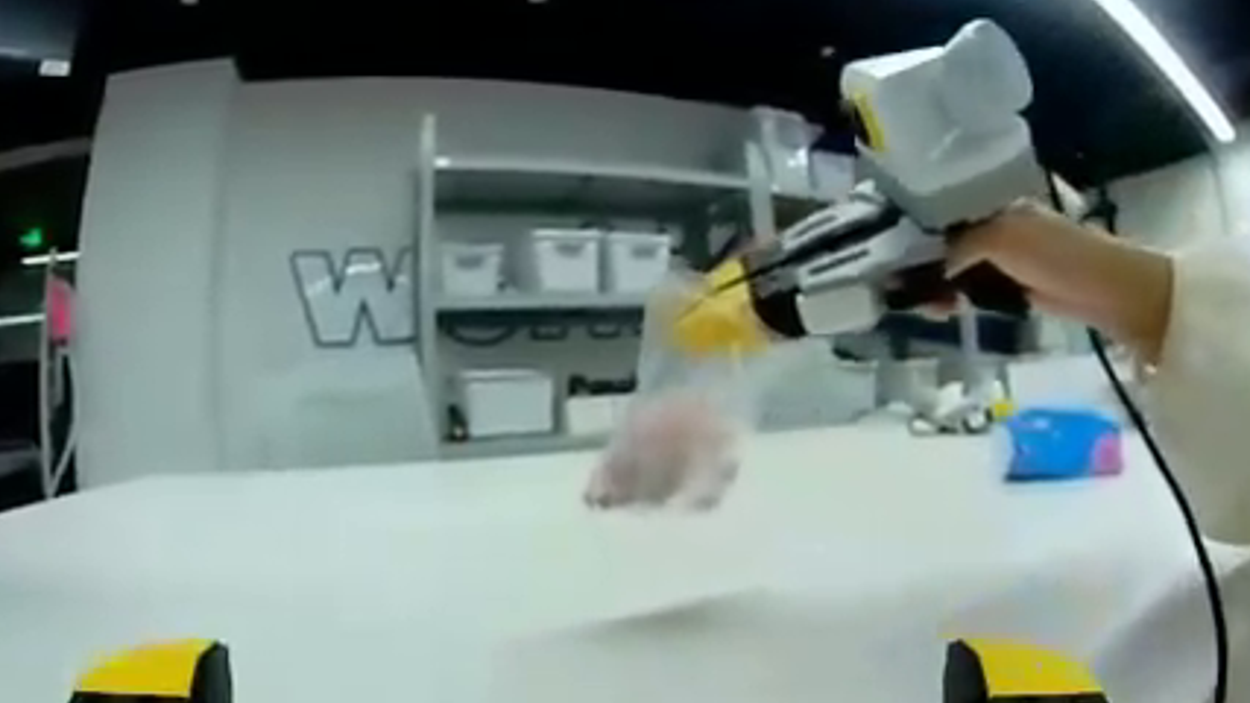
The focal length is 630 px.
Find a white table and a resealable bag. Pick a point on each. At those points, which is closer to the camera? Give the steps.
White table: at (516, 648), depth ≈ 25.2 cm
Resealable bag: at (671, 429), depth ≈ 28.1 cm
Comparison: 25.2 < 28.1
Closer to the camera: white table
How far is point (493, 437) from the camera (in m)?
2.466
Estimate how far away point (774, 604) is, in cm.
28.0
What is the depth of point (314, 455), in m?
1.373
